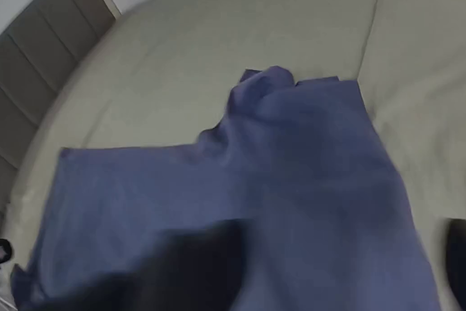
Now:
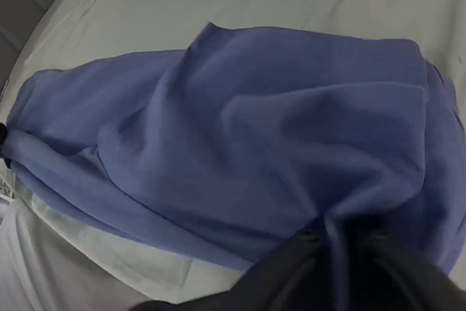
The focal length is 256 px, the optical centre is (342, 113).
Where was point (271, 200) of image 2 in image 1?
out of view
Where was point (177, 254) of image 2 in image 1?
out of view
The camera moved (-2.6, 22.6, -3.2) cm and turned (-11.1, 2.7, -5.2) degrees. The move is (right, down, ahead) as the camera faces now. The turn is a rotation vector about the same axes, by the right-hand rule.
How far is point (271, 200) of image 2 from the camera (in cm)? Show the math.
Same point in image 1: out of view, so can't triangulate
Estimated depth ≈ 12.6 cm
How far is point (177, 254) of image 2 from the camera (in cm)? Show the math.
Same point in image 1: out of view, so can't triangulate
Estimated depth ≈ 13.3 cm
